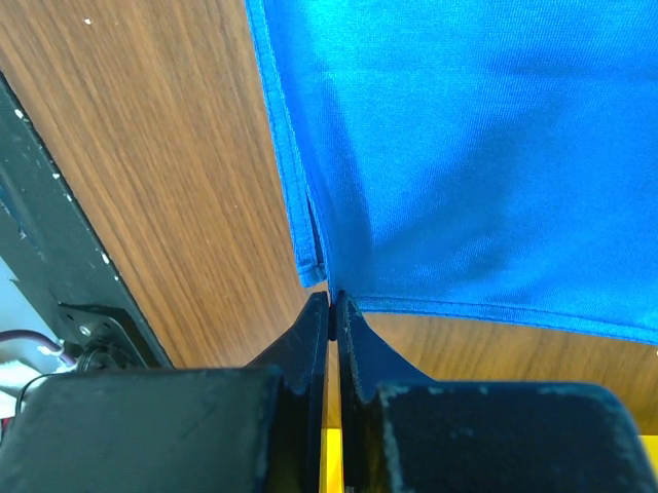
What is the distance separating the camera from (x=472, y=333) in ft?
0.58

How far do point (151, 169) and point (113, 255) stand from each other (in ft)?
0.29

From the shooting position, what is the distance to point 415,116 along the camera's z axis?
0.435 ft

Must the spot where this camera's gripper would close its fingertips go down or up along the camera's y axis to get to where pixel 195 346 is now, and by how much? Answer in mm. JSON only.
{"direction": "down", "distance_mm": 48}

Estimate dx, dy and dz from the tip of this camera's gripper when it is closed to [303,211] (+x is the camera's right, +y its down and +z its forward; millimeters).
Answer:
(-12, -35, 16)

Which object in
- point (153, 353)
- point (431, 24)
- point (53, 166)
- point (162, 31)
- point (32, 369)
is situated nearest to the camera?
point (431, 24)

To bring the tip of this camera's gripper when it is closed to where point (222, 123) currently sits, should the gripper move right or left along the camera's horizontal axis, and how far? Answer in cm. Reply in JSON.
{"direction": "left", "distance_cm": 4.5}

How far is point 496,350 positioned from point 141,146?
0.612 ft

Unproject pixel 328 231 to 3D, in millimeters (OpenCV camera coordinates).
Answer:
(-4, -9, 164)

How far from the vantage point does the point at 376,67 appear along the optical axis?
12.8 centimetres

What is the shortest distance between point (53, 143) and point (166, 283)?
96 mm

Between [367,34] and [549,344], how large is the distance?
0.14 meters

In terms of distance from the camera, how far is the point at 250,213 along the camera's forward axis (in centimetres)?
18.6

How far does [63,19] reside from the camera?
0.16 metres

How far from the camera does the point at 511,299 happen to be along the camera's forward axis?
16.3cm

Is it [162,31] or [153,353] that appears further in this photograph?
[153,353]

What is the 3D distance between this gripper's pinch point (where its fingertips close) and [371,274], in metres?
0.03

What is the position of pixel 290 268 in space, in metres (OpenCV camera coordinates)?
(-0.023, 0.008, 0.198)

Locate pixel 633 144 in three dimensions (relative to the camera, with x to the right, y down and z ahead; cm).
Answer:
(8.9, -3.3, 12.0)

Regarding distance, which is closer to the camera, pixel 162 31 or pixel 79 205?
pixel 162 31

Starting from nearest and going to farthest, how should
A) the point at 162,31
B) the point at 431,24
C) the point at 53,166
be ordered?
the point at 431,24 < the point at 162,31 < the point at 53,166

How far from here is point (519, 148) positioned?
13.0 cm

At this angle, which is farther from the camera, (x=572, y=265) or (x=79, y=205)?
(x=79, y=205)

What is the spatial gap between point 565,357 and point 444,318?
0.167 ft

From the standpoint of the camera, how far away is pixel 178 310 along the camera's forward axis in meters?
0.26

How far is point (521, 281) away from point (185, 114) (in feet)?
0.50

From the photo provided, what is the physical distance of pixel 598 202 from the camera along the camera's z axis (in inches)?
5.23
